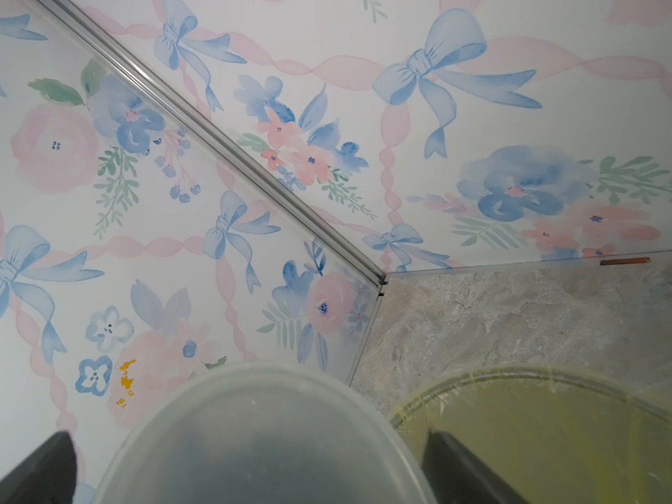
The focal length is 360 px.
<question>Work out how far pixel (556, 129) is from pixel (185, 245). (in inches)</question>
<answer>About 22.9 inches.</answer>
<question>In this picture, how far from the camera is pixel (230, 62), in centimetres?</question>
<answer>Depth: 56.2 centimetres.</answer>
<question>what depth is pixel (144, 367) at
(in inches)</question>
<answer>23.0 inches from the camera.</answer>
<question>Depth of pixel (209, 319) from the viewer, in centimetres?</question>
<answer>The depth is 67.5 centimetres.</answer>
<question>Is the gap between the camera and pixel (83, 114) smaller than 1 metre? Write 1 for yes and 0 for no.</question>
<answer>1</answer>
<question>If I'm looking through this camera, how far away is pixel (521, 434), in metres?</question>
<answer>Around 0.302 metres.</answer>
